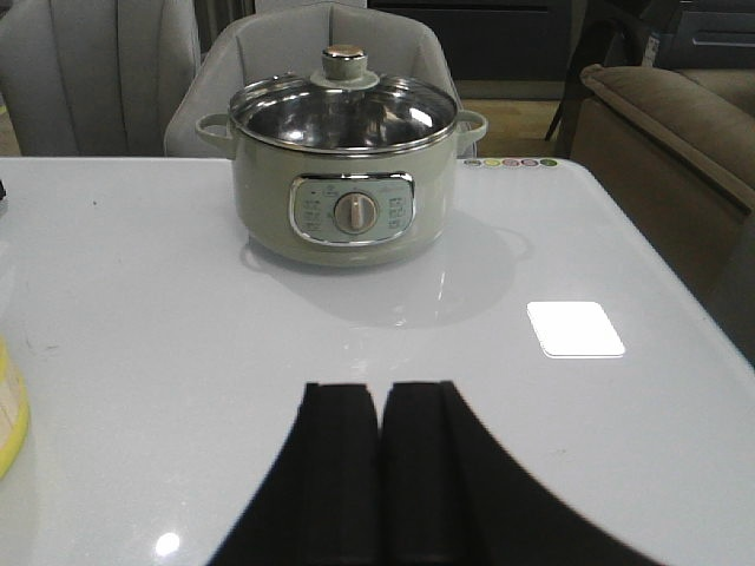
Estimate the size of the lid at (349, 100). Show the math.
True size ≈ 23.6 cm
Opposite edges: (231, 100), (453, 100)
Size in pixels = 453 - 231 = 222 px
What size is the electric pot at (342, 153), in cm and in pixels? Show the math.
True size ≈ 25.1 cm
Opposite edges: (229, 105), (446, 215)
Size in pixels = √((446 - 229)² + (215 - 105)²) = 243 px
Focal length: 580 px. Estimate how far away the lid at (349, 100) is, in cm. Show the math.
Distance = focal length · true size / size in pixels = 580 · 23.6 / 222 = 61.7 cm
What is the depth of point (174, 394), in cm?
46.5
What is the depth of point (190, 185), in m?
0.76
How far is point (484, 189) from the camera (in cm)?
77.5
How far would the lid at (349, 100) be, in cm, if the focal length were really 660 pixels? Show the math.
Distance = focal length · true size / size in pixels = 660 · 23.6 / 222 = 70.2 cm
